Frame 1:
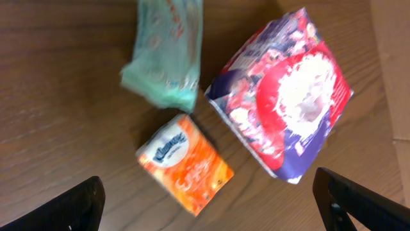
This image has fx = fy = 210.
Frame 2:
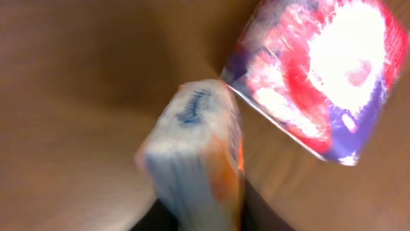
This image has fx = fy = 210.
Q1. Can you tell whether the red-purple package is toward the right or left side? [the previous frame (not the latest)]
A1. right

